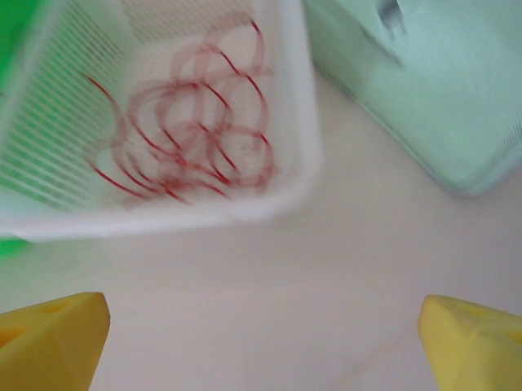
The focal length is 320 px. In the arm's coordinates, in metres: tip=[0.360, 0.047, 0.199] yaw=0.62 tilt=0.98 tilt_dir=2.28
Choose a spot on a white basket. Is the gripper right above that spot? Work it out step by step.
White basket: at (55, 199)
Going straight down, the gripper lands at: (292, 350)
Error right in the image ≈ -0.210 m
Error up in the image ≈ 0.122 m
Image right, in the arm's axes = (cos(yaw), sin(yaw)) = (cos(0.62), sin(0.62)) = (0.814, 0.581)
Image up, in the arm's axes = (-sin(yaw), cos(yaw)) = (-0.581, 0.814)
Move = error right × image right + error up × image up = -0.210 × (0.814, 0.581) + 0.122 × (-0.581, 0.814) = (-0.242, -0.023) m
Target = tip + move = (0.360, 0.047) + (-0.242, -0.023) = (0.118, 0.024) m
Length of the move = √((-0.242)² + (-0.023)²) = 0.243 m
Lined up (within 0.02 m)? 0.243 ≥ 0.02, so no
